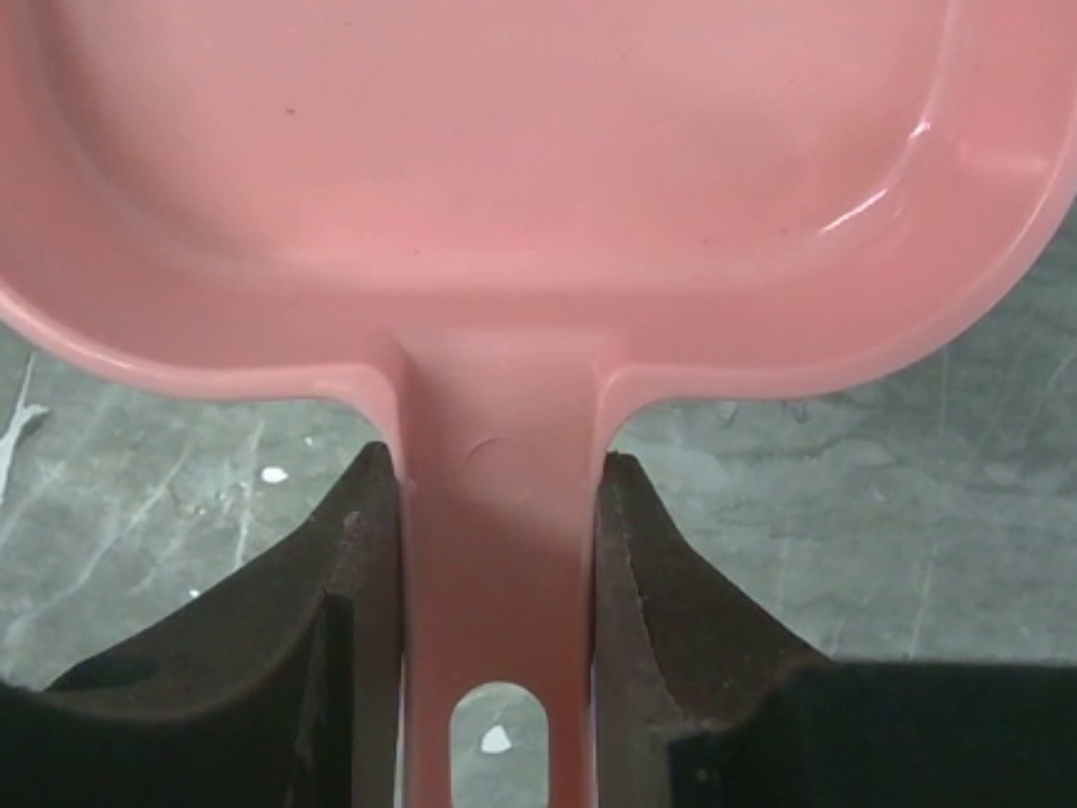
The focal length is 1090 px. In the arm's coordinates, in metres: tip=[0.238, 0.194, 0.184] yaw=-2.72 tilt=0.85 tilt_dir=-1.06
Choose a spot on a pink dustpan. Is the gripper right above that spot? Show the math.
Pink dustpan: at (489, 93)
Spot straight below the gripper: (508, 474)
Offset right in the picture ≈ -0.001 m
Offset up in the picture ≈ 0.051 m
Picture right, in the arm's axes = (cos(yaw), sin(yaw)) = (cos(-2.72), sin(-2.72)) = (-0.912, -0.409)
Picture up, in the arm's axes = (-sin(yaw), cos(yaw)) = (0.409, -0.912)
Move = offset right × picture right + offset up × picture up = -0.001 × (-0.912, -0.409) + 0.051 × (0.409, -0.912) = (0.022, -0.046) m
Goal = tip + move = (0.238, 0.194) + (0.022, -0.046) = (0.260, 0.148) m
Length of the move = √(0.022² + (-0.046)²) = 0.051 m
Lined up (within 0.02 m)? 0.051 ≥ 0.02, so no
